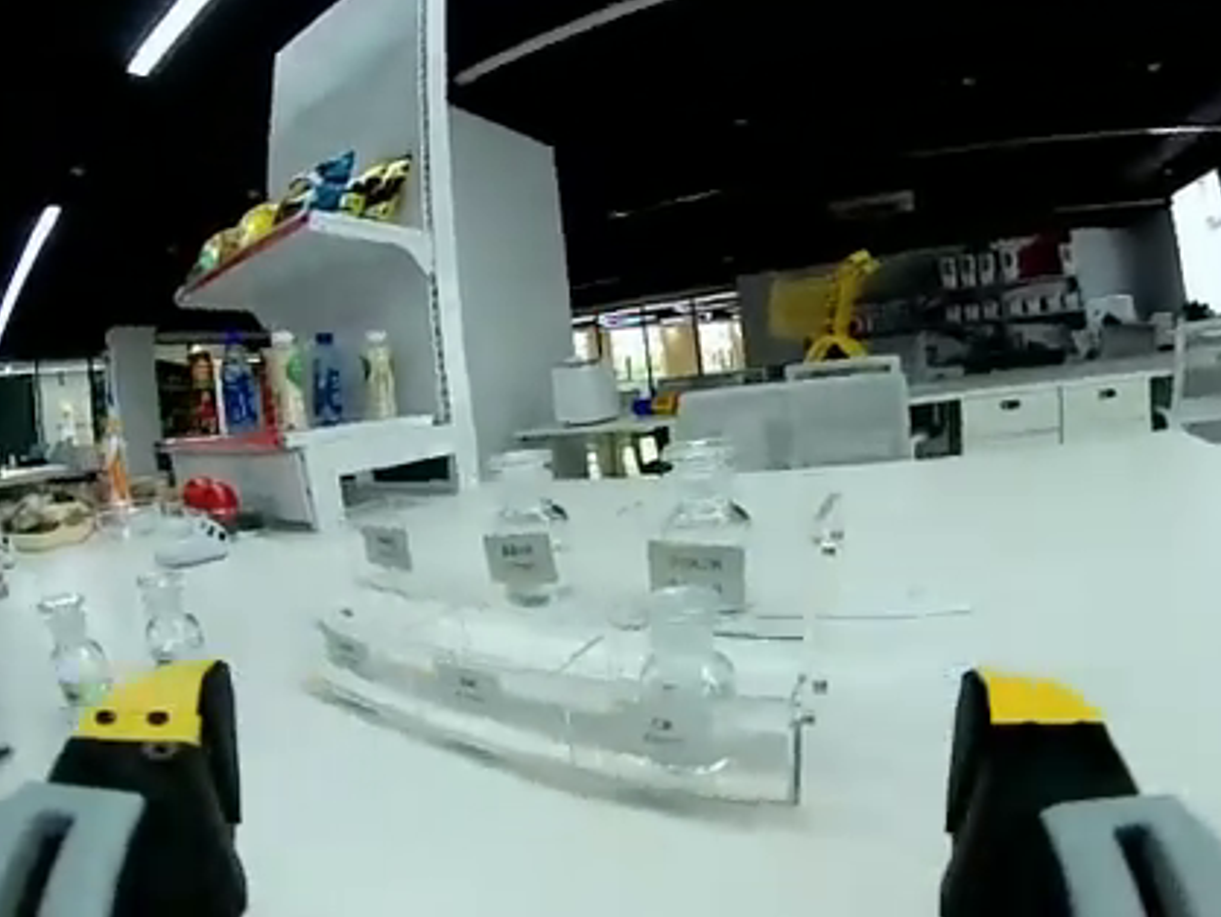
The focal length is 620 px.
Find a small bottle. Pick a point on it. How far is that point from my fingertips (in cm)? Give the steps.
Where the fingertips would meet: pixel (645, 632), depth ≈ 12.8 cm
Small bottle: pixel (527, 532), depth ≈ 34.2 cm
Forward = object depth − fingertip depth = 34.2 − 12.8 = 21.4 cm
Right of the fingertips ≈ -4.9 cm
Down from the fingertips ≈ 3.1 cm
Total distance = √(forward² + right² + down²) = √(21.4² + (-4.9)² + 3.1²) = 22.2 cm
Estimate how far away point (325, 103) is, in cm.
142.1
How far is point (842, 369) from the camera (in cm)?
215.4
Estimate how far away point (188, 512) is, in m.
0.907
